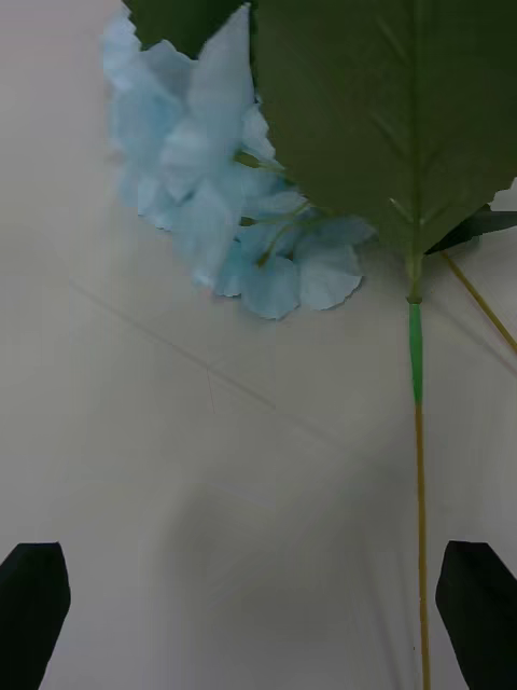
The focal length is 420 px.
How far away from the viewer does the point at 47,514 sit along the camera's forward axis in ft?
0.523

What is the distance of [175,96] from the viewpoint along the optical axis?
16.1cm

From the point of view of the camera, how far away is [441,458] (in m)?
0.197

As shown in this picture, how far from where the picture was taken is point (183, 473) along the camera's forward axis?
0.173 metres

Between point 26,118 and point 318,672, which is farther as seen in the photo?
point 26,118

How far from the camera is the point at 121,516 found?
164mm

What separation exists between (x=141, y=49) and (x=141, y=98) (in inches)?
0.72

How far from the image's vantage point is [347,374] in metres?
0.200

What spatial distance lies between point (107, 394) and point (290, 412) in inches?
3.11

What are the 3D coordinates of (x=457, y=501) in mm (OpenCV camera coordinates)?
(92, 72, 192)

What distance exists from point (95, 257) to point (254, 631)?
0.170 metres

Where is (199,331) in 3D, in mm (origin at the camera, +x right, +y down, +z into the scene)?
(-26, -6, 192)

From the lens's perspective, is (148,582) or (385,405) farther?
(385,405)

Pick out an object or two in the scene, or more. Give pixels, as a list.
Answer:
- big leaf (400, 120)

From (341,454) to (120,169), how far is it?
173 mm

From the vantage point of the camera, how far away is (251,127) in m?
0.136

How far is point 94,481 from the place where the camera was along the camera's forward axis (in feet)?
0.544
